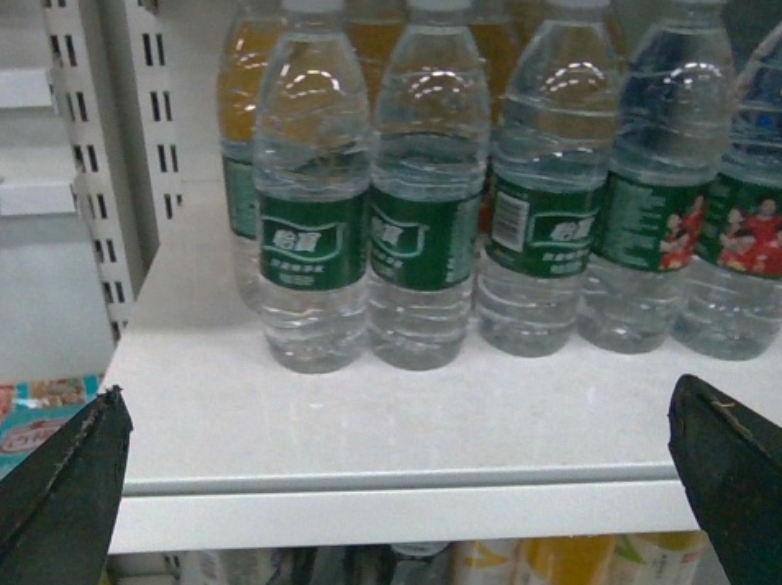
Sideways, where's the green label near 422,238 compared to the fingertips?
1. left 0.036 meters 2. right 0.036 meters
2.
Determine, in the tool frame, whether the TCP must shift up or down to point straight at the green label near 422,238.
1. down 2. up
1.
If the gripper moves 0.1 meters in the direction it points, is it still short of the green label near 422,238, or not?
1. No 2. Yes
2.
